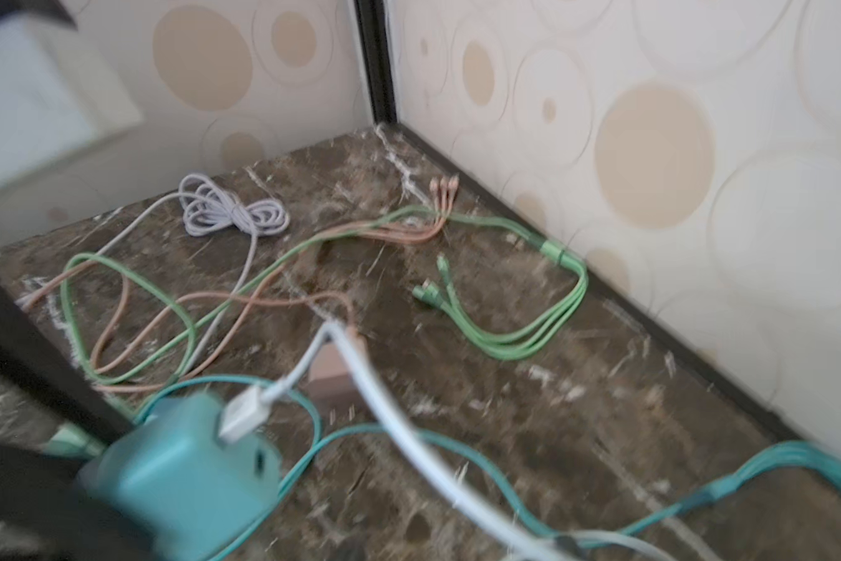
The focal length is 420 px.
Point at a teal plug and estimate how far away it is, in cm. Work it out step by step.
Position in the image: (192, 487)
Endpoints: (142, 424), (237, 536)
Size in pixels = sqrt((237 - 142)^2 + (536 - 424)^2) = 147 px
Actual size: about 4.3 cm
Distance = focal length * actual size / size in pixels = 420 * 4.3 / 147 = 12.3 cm
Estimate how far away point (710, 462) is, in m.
0.272
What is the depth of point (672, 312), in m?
0.365
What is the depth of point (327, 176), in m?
0.511
